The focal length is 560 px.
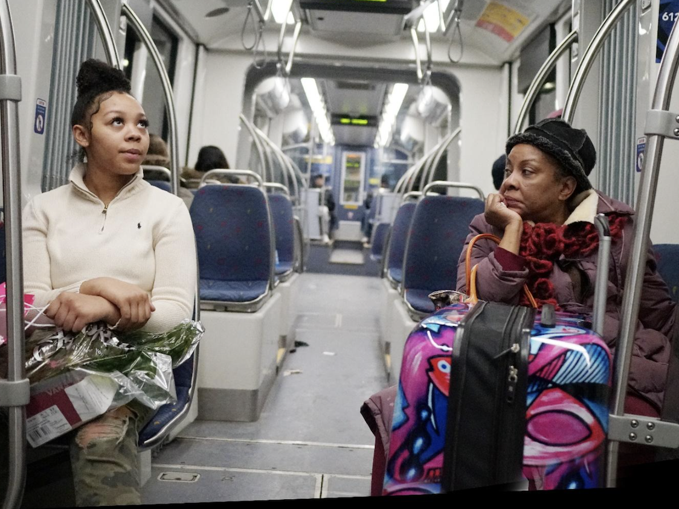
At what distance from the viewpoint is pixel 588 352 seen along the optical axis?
1167 millimetres

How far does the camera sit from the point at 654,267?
1440mm

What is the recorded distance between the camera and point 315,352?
4.04 m

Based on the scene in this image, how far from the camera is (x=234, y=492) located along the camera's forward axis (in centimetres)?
162

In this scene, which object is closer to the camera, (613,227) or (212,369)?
(613,227)

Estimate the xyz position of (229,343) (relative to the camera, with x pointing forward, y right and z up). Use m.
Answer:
(2.63, -0.51, -0.42)

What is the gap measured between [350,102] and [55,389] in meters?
10.7

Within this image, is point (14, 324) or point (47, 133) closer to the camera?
point (14, 324)

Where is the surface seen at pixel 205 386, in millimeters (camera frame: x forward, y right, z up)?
(2634, -632, -622)

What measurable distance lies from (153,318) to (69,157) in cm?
75

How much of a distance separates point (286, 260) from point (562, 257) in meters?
3.40

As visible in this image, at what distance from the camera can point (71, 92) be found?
5.79 ft

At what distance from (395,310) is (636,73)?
5.26 ft

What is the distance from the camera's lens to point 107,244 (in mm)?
1388

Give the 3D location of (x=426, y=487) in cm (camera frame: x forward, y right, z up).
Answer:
(117, 18, -49)

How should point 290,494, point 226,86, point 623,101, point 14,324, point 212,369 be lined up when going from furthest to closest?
point 226,86 → point 212,369 → point 623,101 → point 290,494 → point 14,324

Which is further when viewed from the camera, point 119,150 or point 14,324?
point 119,150

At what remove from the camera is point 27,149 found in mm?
1667

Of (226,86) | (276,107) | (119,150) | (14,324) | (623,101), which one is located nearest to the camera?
(14,324)

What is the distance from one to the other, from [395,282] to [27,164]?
2629 mm

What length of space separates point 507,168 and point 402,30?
81.1 inches

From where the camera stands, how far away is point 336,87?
9735 millimetres

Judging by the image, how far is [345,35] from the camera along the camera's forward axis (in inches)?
134
